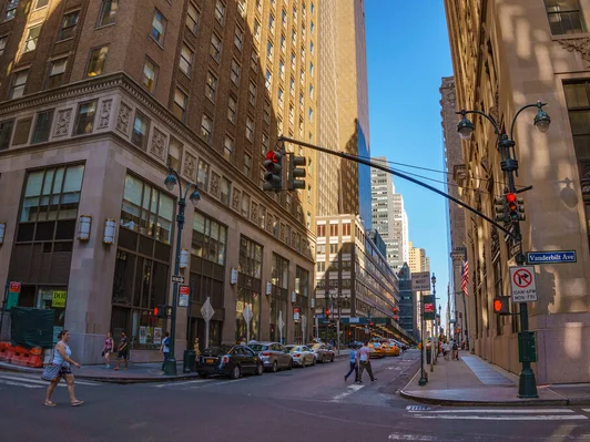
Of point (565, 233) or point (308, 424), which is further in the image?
point (565, 233)

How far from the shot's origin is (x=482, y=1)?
23601 mm

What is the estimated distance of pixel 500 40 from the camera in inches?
775

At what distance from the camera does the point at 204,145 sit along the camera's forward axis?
35.3m

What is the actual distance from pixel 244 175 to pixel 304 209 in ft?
60.6

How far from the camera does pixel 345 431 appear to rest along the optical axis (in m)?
8.55

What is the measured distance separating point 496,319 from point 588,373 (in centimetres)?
1332

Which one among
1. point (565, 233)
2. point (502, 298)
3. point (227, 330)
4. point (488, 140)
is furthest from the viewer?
point (227, 330)

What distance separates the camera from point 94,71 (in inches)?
1111

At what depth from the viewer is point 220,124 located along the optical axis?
38.4 m

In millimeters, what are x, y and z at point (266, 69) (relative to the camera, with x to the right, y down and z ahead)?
(-2964, -15940, 49296)

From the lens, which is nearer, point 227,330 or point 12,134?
point 12,134

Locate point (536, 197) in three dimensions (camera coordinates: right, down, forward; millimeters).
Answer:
(8814, -852, 17033)

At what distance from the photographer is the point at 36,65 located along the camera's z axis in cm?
3035

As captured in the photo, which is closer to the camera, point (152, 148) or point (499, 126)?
point (499, 126)

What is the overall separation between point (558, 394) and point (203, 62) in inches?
1279

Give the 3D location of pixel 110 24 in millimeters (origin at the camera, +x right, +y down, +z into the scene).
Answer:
(-11280, -11996, 28850)

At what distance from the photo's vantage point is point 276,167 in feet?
39.6

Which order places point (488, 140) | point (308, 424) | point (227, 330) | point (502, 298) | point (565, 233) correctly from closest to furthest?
point (308, 424) → point (502, 298) → point (565, 233) → point (488, 140) → point (227, 330)

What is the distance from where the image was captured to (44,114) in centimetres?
2883

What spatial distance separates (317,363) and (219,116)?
69.0ft

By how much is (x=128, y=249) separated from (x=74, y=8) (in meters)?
16.8

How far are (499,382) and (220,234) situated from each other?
25281 millimetres
